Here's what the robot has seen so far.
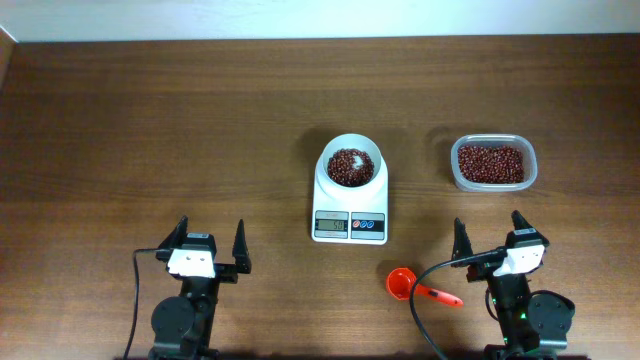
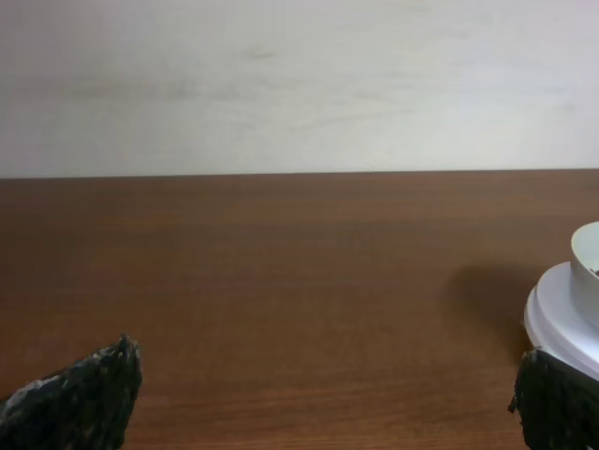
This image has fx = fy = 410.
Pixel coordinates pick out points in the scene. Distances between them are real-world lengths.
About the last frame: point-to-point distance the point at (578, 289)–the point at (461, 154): 372 mm.
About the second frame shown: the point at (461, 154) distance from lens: 606 mm.
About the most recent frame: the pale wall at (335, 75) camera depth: 559 mm.
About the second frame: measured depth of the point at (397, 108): 576 mm.
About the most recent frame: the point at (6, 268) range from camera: 436 mm.
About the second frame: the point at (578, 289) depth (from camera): 272 mm.
